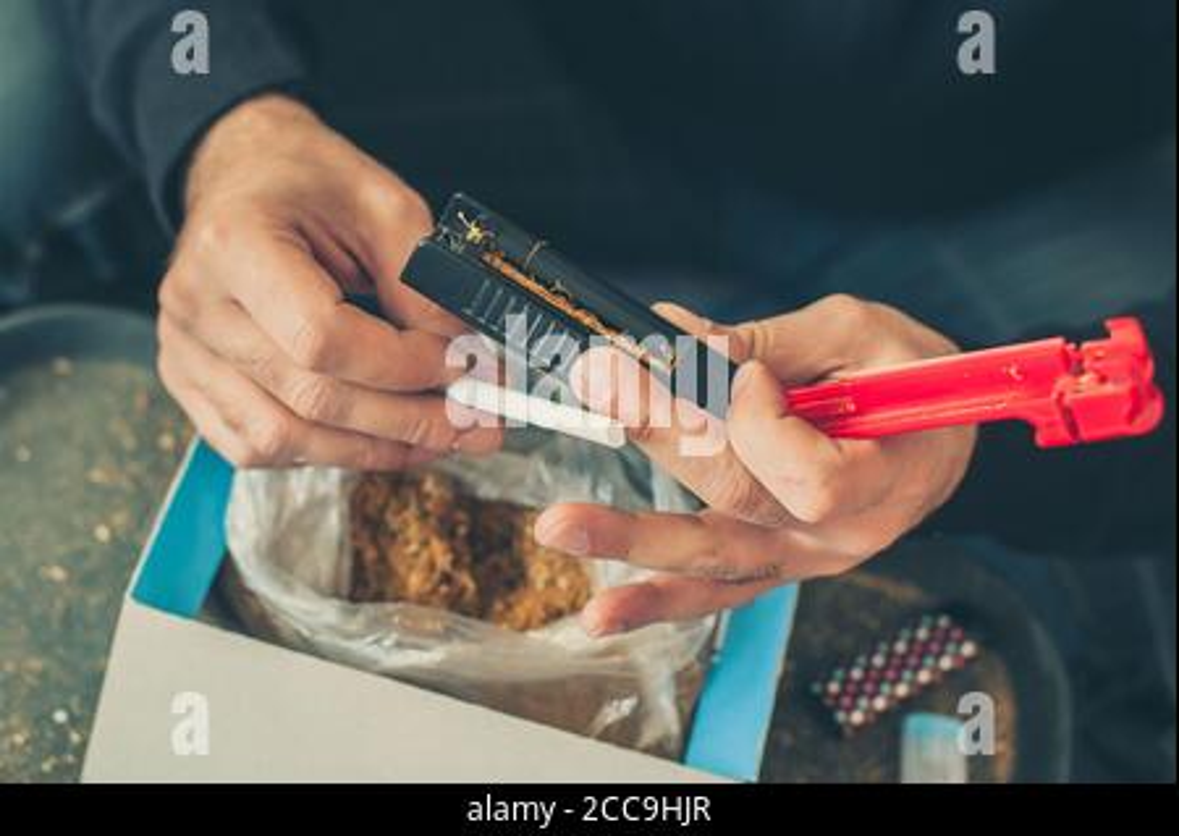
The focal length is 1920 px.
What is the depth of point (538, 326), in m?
0.65
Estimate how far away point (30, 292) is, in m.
0.94
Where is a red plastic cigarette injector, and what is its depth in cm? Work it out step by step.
Location: (1002, 391)
Edges: (787, 407), (1151, 381)
Size in pixels = sqrt((1151 - 787)^2 + (407 - 381)^2) = 365 px
Actual size: about 11.7 cm
Distance from the camera = focal length * actual size / size in pixels = 1920 * 11.7 / 365 = 61.5 cm
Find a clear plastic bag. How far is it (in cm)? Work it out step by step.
Location: (449, 643)
Edges: (229, 538), (706, 653)
Size in pixels = sqrt((706 - 229)^2 + (653 - 538)^2) = 491 px
Actual size: about 19.1 cm
Distance from the camera = focal length * actual size / size in pixels = 1920 * 19.1 / 491 = 74.7 cm
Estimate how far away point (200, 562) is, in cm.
74.6
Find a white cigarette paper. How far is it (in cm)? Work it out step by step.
Location: (538, 412)
Edges: (449, 389), (624, 436)
Size in pixels = sqrt((624 - 449)^2 + (436 - 389)^2) = 181 px
Actual size: about 6.6 cm
Distance from the camera = focal length * actual size / size in pixels = 1920 * 6.6 / 181 = 70.0 cm
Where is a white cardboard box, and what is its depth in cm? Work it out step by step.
Location: (357, 711)
Edges: (111, 664), (761, 737)
Size in pixels = sqrt((761 - 111)^2 + (737 - 664)^2) = 654 px
Actual size: about 24.6 cm
Distance from the camera = focal length * actual size / size in pixels = 1920 * 24.6 / 654 = 72.2 cm
